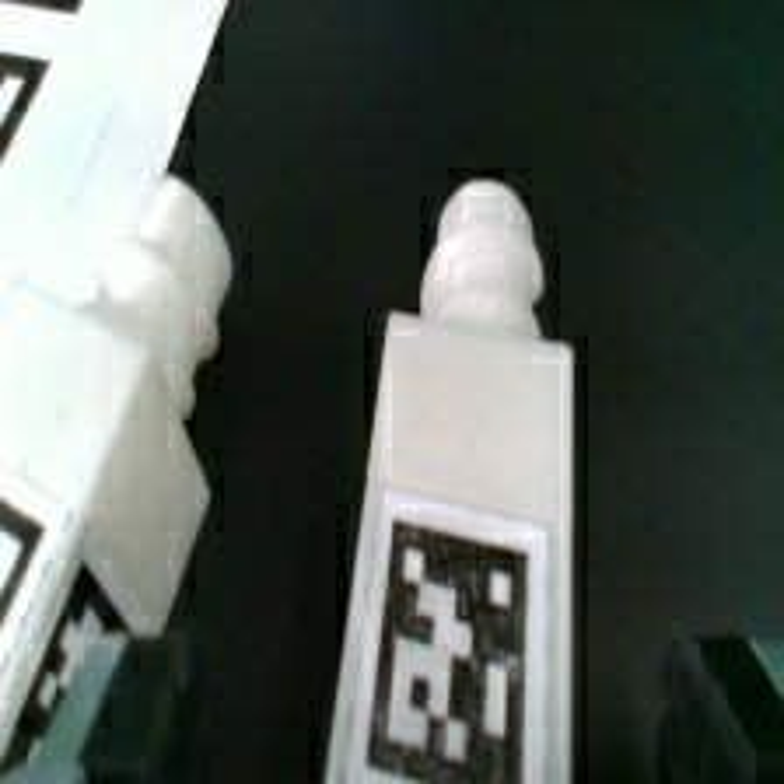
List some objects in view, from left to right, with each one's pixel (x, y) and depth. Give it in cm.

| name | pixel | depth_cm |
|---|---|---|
| white plastic connector block | [96, 453] | 8.9 |
| white paper sheet | [103, 124] | 16.0 |
| white plastic connector block | [456, 649] | 7.6 |

